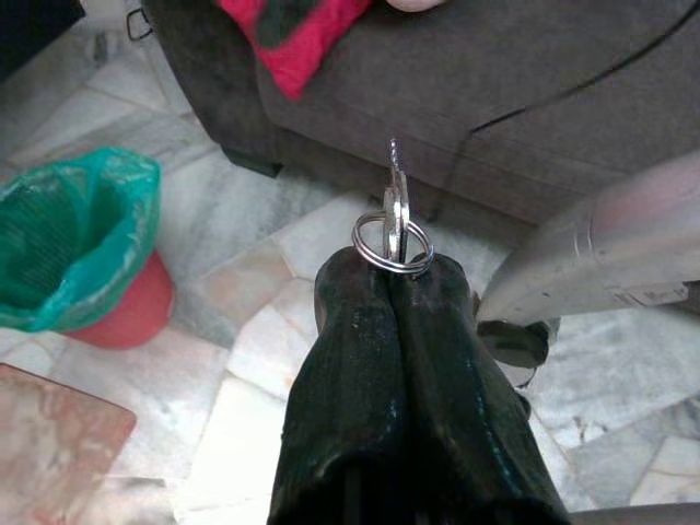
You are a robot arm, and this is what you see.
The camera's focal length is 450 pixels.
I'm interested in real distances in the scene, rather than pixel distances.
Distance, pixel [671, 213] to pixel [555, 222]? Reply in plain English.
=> Somewhere around 105 mm.
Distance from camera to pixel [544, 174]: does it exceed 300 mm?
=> Yes.
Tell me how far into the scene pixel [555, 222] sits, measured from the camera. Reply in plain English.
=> Depth: 396 mm.
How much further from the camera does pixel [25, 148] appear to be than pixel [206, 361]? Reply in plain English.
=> 217 mm.
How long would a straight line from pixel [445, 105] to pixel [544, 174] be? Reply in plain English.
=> Looks like 178 mm.
